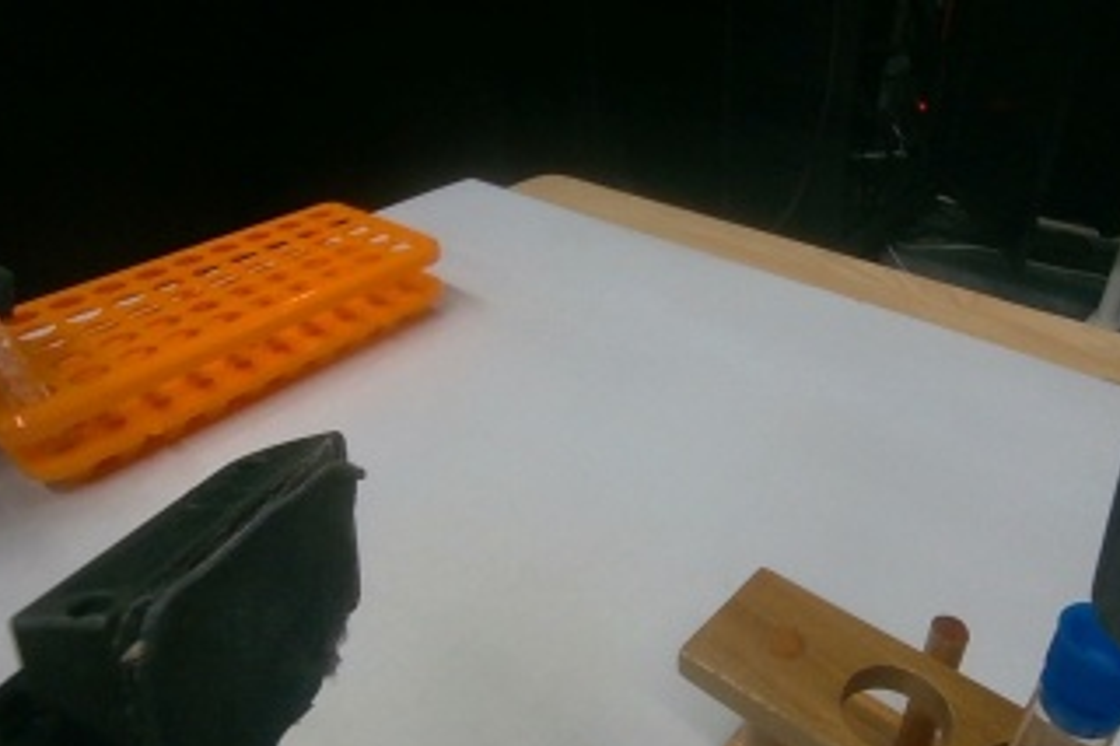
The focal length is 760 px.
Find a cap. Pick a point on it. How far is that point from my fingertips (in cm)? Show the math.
Where the fingertips would meet: pixel (706, 463), depth ≈ 11.2 cm
Cap: pixel (1093, 681), depth ≈ 12.3 cm
Forward = object depth - fingertip depth = 12.3 - 11.2 = 1.1 cm
Right of the fingertips ≈ 6.4 cm
Down from the fingertips ≈ 3.6 cm
Distance = √(forward² + right² + down²) = √(1.1² + 6.4² + 3.6²) = 7.4 cm
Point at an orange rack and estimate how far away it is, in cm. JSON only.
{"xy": [176, 337], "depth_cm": 38.6}
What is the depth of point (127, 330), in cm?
38.9
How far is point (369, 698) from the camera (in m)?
0.27
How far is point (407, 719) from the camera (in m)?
0.26
